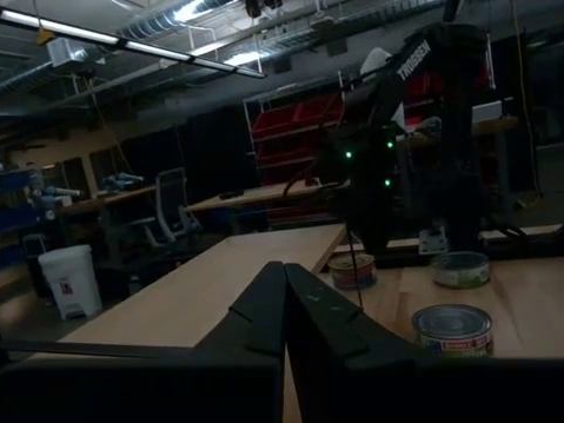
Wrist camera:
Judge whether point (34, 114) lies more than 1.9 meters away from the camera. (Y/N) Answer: Y
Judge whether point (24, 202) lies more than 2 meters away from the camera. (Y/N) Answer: Y
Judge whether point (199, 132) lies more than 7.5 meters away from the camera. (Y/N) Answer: N
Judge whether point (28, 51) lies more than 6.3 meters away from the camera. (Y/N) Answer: N
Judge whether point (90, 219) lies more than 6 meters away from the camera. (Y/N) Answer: N
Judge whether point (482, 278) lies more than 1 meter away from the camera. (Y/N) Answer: N
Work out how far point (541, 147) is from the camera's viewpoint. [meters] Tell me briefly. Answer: Close to 4.1 meters.
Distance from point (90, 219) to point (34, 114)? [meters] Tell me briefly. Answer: Looks like 2.0 meters.
